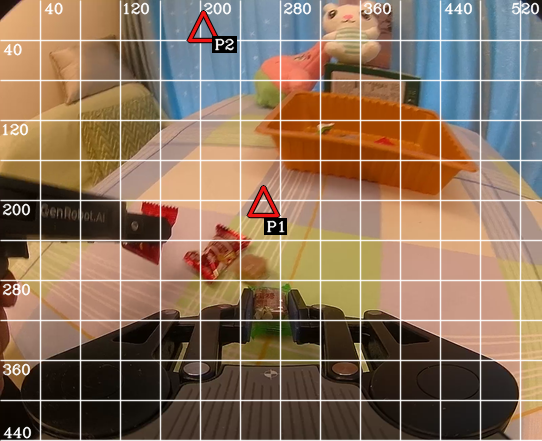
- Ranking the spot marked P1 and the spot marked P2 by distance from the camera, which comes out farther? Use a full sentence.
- Between the spot marked P1 and the spot marked P2, the one lying at greater depth is the spot marked P2.
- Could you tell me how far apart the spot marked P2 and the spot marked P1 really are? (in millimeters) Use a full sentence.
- The segment joining the spot marked P2 and the spot marked P1 has a length of 1138 millimetres.
